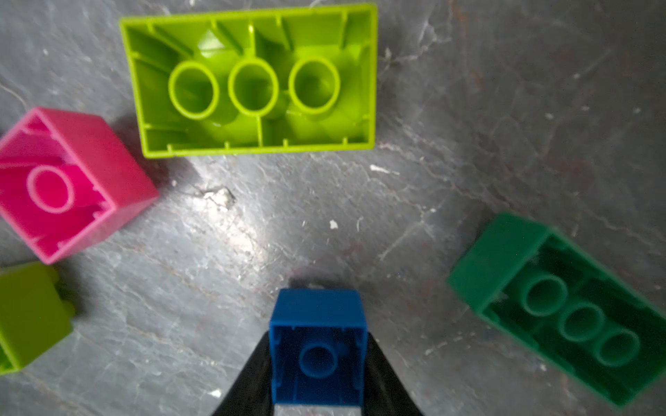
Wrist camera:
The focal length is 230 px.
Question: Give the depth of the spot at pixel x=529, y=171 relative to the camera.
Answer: Depth: 0.085 metres.

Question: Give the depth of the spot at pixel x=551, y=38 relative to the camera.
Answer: Depth: 0.075 metres.

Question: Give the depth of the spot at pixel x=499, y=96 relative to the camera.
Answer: Depth: 0.079 metres.

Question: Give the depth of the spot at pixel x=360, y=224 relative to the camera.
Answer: Depth: 0.091 metres.

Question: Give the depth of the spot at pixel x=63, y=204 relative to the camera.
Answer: Depth: 0.072 metres.

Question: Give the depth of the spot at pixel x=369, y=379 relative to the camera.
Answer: Depth: 0.070 metres.

